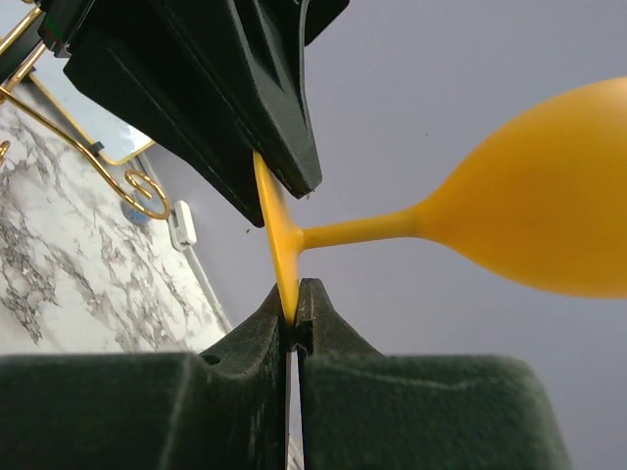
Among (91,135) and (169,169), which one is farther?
(169,169)

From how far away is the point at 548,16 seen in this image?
22.55 inches

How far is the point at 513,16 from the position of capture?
0.587 m

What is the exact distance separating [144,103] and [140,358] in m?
0.102

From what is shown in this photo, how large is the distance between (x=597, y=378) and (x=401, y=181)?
0.427 m

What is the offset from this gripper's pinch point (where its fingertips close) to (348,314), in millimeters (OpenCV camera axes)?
(66, 122, 545)

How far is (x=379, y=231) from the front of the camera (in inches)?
5.29

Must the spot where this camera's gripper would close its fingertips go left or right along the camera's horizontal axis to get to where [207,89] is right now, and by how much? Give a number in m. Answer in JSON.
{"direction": "left", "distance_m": 0.026}

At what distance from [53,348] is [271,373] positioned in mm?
483

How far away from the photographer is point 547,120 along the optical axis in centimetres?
12.0

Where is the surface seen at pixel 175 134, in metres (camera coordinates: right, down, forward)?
(-0.042, -0.031, 0.116)

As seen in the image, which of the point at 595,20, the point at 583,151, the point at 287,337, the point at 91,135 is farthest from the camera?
the point at 91,135

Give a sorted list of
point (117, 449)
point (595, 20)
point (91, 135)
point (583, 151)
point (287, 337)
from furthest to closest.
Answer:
point (91, 135) > point (595, 20) > point (583, 151) > point (287, 337) > point (117, 449)

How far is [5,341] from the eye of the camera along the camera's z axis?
15.56 inches

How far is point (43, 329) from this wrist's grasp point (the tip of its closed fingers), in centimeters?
42.5

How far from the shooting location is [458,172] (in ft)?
0.439

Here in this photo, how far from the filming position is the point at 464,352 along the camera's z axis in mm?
636

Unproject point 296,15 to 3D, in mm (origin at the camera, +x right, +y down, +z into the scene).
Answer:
(-7, -83, 144)

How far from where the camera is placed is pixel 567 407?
59.4cm

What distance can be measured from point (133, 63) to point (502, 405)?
12.4cm

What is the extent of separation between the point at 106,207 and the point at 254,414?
0.670m

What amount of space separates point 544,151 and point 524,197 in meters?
0.015

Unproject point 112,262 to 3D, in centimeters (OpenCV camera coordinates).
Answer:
(-30.5, 3.9, 57.4)

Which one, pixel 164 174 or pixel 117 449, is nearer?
pixel 117 449

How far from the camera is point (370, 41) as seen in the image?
66.0cm

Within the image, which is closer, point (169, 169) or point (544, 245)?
point (544, 245)

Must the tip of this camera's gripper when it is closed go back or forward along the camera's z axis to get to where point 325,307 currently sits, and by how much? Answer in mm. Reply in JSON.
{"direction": "back", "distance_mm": 40}
